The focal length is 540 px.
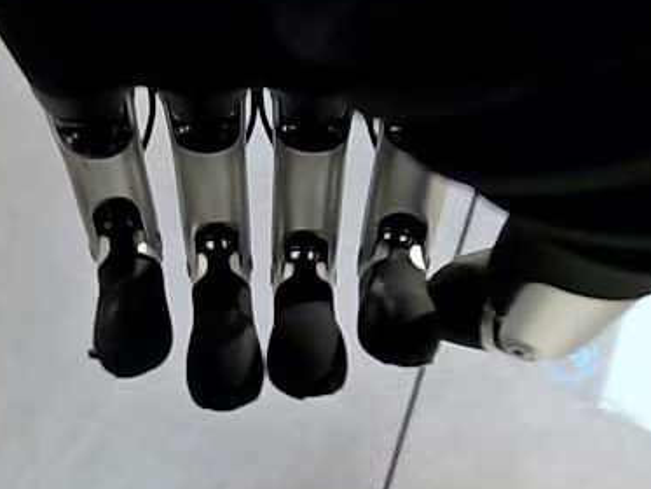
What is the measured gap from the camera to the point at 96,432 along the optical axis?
2.373ft

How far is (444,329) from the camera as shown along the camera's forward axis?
97 mm

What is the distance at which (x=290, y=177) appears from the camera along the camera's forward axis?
11.7cm

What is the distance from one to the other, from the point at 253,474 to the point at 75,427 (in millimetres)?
276

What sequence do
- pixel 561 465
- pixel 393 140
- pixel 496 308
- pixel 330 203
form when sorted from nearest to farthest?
pixel 393 140, pixel 496 308, pixel 330 203, pixel 561 465

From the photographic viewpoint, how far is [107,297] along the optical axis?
0.103 metres

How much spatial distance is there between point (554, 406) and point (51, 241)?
729mm

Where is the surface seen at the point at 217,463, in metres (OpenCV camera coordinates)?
(-0.143, 0.292, 0.686)

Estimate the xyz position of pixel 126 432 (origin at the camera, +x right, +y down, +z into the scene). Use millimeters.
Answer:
(-279, 263, 717)

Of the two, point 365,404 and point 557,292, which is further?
point 365,404

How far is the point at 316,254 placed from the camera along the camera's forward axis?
0.126 meters

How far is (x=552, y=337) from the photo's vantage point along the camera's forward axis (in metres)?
0.085

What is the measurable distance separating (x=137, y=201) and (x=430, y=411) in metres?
0.610

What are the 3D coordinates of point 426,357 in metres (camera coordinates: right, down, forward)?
(0.017, 0.019, 0.089)

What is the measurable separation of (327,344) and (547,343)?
3.6 cm

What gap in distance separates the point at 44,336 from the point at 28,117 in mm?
356

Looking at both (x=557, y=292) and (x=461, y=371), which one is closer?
(x=557, y=292)

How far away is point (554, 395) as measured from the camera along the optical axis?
25.40 inches

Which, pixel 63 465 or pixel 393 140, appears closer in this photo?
pixel 393 140

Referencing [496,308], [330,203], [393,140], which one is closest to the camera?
[393,140]

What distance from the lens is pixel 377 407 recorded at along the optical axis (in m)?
0.671

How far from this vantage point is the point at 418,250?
0.327 feet
